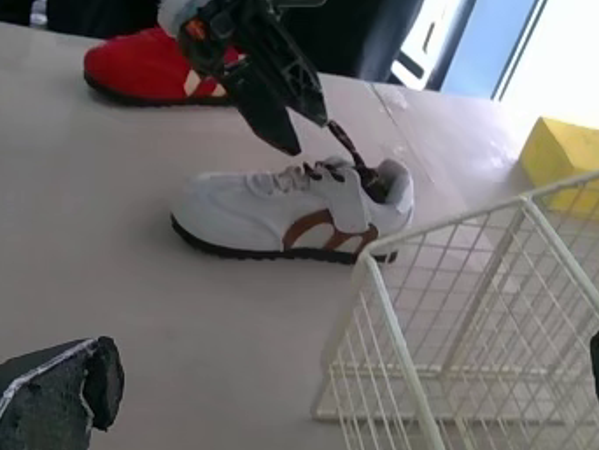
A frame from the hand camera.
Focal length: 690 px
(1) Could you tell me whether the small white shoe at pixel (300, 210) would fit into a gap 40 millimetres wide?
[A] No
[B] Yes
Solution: A
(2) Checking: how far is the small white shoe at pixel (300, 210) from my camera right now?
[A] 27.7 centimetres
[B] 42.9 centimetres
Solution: B
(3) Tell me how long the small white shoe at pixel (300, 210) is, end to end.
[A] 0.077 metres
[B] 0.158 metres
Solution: B
